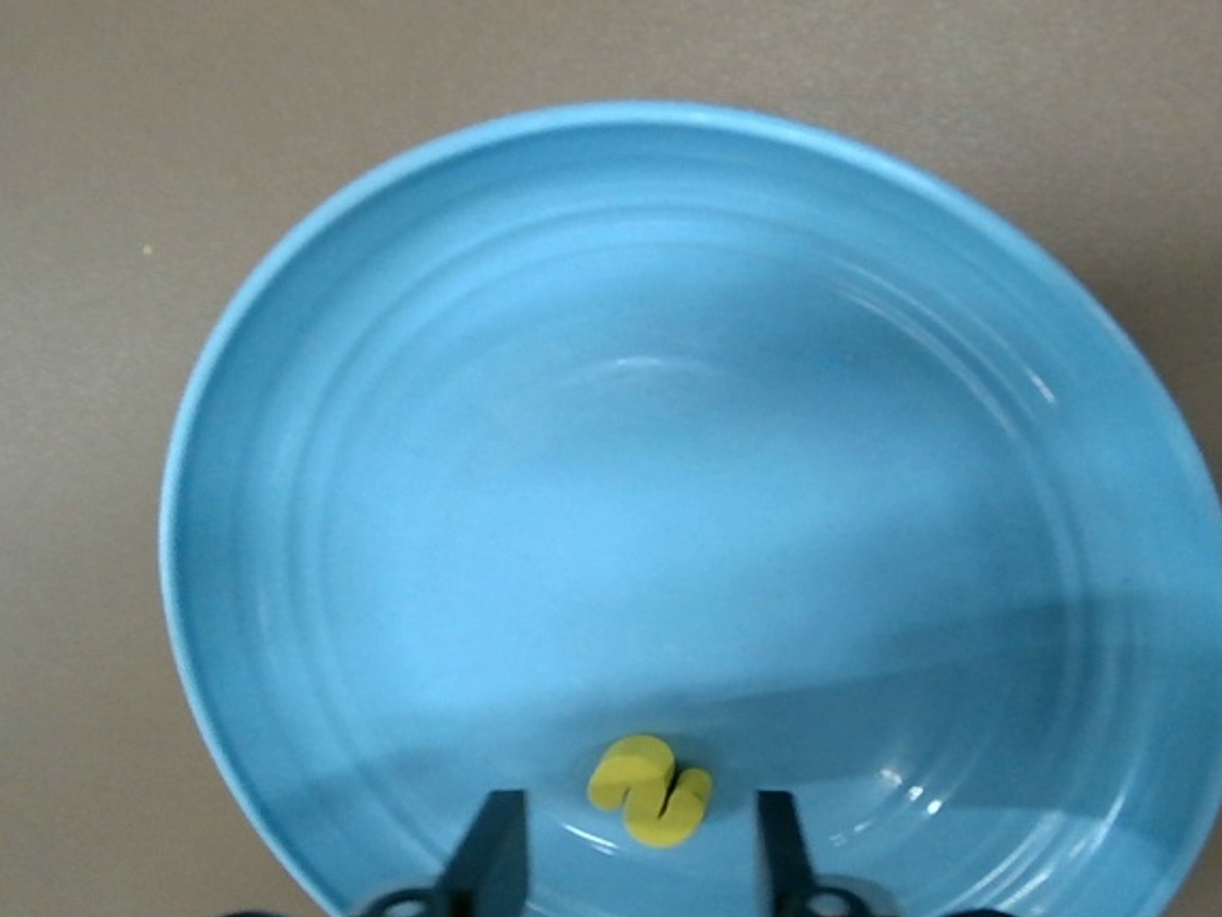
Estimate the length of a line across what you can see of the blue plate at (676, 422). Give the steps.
Actual span ≈ 18.7 cm
Edge pixels: (172, 630), (1209, 486)
Apparent span = sqrt((1209 - 172)^2 + (630 - 486)^2) = 1047 px
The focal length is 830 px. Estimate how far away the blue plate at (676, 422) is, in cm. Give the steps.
Depth = focal length * actual span / apparent span = 830 * 18.7 / 1047 = 14.8 cm
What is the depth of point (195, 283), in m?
0.166
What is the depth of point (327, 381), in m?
0.156
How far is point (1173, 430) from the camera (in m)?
0.119
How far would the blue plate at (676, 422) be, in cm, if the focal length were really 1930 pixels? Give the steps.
Depth = focal length * actual span / apparent span = 1930 * 18.7 / 1047 = 34.5 cm
